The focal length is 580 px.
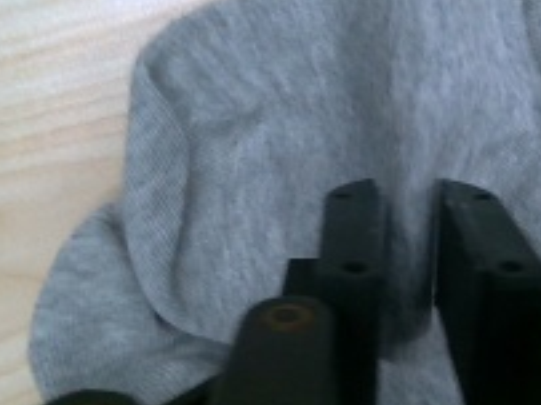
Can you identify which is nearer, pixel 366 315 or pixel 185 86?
pixel 366 315

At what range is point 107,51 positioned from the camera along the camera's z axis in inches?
5.49

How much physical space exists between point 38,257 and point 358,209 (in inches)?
3.20

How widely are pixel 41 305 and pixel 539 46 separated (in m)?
0.113

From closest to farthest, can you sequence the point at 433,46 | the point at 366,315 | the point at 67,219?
the point at 366,315, the point at 433,46, the point at 67,219

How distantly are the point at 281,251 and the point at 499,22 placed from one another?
6.5 cm

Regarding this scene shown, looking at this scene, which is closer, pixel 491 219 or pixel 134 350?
pixel 491 219

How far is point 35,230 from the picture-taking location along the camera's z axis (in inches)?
5.64

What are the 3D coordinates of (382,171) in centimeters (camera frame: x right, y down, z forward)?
(2.3, -0.6, 11.9)

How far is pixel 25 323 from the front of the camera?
14.4 centimetres

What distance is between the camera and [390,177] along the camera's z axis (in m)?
0.116

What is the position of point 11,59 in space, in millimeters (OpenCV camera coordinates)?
(-57, -32, 142)

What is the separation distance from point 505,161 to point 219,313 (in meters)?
0.068

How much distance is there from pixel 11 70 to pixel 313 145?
0.071 meters

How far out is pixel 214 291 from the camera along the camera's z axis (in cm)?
12.2

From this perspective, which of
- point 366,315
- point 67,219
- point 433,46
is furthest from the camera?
point 67,219

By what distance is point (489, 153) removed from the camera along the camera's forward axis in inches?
4.61

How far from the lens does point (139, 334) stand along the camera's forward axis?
0.410ft

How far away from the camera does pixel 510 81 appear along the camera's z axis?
0.115m

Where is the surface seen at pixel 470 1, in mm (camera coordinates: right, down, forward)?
(39, -40, 111)

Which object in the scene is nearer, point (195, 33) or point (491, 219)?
point (491, 219)

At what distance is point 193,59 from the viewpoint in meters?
0.120

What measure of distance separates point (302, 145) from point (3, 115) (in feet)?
0.227
